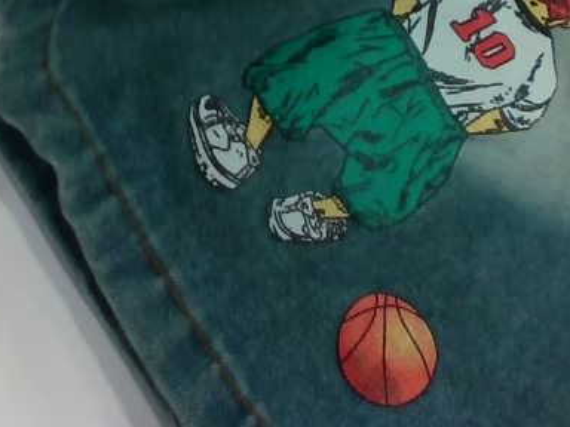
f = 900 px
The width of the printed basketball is 0.03m.
